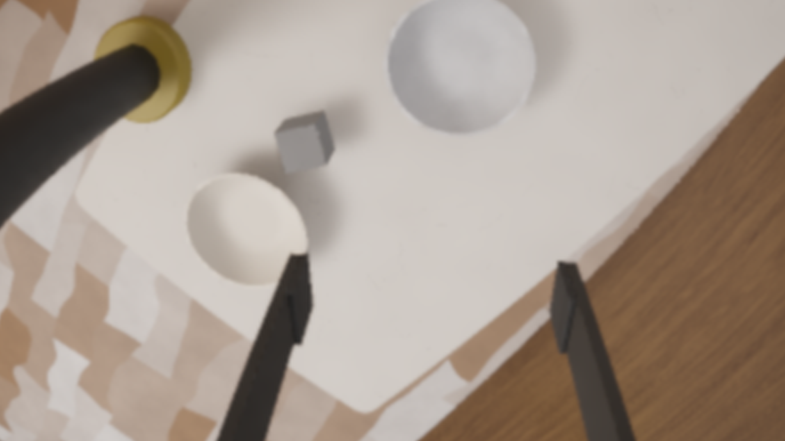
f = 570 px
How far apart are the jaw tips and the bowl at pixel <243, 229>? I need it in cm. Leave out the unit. 38.8
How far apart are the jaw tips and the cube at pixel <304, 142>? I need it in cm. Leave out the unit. 30.0
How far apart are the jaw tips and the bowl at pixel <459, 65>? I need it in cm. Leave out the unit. 30.5
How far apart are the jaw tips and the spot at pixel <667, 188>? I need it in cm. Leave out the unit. 38.5
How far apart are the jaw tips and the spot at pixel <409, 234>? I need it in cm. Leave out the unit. 35.0
